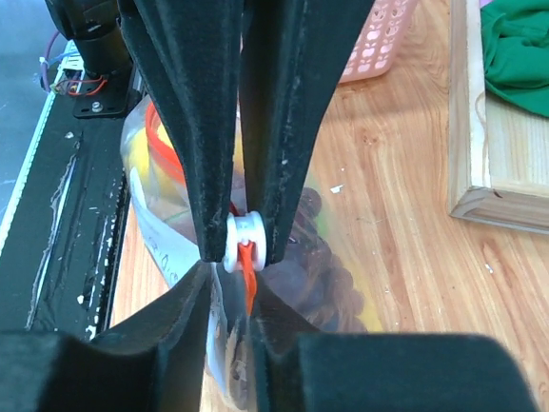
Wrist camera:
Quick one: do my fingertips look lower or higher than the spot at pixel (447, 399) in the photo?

Higher.

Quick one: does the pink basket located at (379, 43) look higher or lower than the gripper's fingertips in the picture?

Higher.

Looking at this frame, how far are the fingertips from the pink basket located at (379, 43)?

Approximately 14.7 in.

